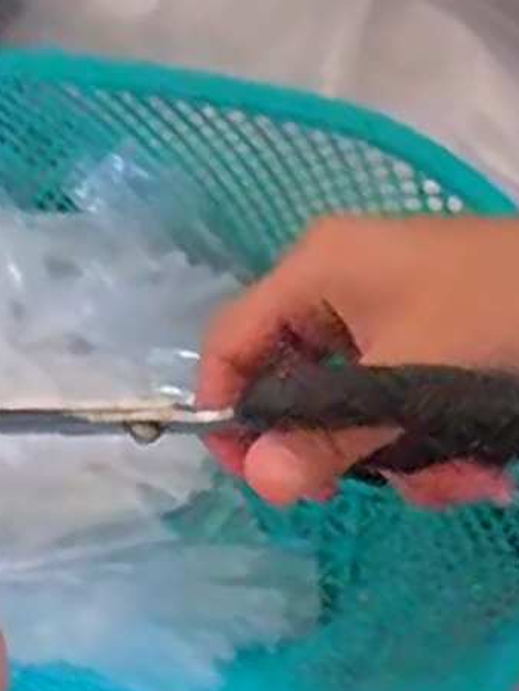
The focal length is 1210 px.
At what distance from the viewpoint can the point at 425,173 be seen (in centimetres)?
41.3

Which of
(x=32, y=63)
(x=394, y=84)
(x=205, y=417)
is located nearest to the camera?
(x=205, y=417)

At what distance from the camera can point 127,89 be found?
0.42 metres

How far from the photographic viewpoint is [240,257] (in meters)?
0.46

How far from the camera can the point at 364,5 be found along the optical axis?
17.72 inches

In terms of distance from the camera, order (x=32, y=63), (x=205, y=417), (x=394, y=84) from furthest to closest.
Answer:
(x=394, y=84) > (x=32, y=63) > (x=205, y=417)

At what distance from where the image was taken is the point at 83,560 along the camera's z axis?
427 millimetres

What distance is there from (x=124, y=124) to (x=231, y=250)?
6.4 centimetres

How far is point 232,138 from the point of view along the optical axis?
0.43 m

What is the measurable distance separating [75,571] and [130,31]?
21.1 centimetres

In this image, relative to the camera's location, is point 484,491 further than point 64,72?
No

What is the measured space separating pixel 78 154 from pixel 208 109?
0.05 meters

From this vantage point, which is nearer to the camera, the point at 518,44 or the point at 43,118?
the point at 43,118

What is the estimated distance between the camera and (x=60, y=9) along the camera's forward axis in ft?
1.57

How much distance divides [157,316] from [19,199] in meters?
0.07

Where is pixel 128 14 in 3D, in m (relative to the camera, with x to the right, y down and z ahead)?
(-0.051, -0.129, 0.475)

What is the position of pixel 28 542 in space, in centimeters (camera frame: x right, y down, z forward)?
(-8.3, 7.0, 42.4)

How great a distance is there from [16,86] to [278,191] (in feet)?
0.33

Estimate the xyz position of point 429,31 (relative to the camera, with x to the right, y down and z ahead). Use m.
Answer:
(0.060, -0.114, 0.456)

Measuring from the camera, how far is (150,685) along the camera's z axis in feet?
1.30

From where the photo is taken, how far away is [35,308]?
0.44 meters

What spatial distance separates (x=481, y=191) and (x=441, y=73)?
7.1 cm
